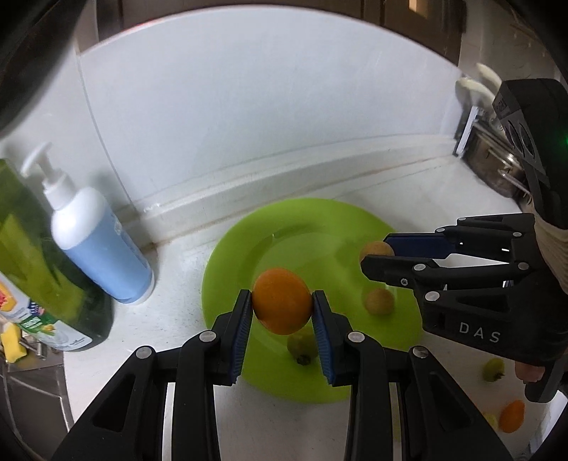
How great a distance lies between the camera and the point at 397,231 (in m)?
0.261

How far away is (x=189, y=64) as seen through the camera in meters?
0.136

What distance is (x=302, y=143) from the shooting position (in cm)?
26.4

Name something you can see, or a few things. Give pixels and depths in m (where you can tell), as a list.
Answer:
- brown round fruit (375, 249): 0.147 m
- blue pump bottle (99, 245): 0.128 m
- orange fruit (511, 415)
- metal rack (493, 156)
- green plate (408, 326): 0.165 m
- green dish-soap bottle (39, 262)

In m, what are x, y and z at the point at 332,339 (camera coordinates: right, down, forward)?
(0.020, 0.039, 0.079)

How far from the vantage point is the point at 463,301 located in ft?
0.208

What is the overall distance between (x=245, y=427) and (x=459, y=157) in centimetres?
72.6

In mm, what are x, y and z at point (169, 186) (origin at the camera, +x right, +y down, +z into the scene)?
(-129, -63, 222)

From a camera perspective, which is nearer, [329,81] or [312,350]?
[312,350]

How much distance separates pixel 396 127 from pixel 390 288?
11.30 inches

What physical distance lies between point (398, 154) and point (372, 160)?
0.073 metres

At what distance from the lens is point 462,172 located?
38.2 cm

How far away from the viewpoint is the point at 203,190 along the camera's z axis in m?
0.243

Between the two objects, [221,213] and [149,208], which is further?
[221,213]

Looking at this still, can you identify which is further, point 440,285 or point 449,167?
point 449,167

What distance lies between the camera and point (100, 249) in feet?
0.427

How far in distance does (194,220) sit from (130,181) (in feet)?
0.315

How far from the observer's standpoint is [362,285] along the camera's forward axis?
20.7 centimetres
